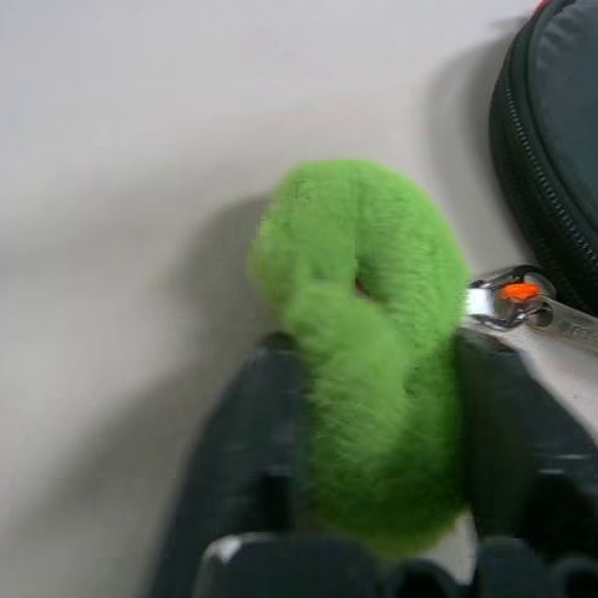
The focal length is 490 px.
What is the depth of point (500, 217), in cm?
13.2
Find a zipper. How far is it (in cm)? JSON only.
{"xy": [593, 280], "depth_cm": 11.5}
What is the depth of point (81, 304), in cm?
10.4
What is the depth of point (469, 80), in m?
0.16
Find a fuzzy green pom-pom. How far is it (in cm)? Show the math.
Position in the image: (348, 221)
Endpoints: (330, 162), (431, 541)
Size in pixels = sqrt((431 - 330)**2 + (541 - 162)**2) = 392 px
Physical size ~ 8.0 cm
Distance = focal length * physical size / size in pixels = 490 * 8.0 / 392 = 10.0 cm
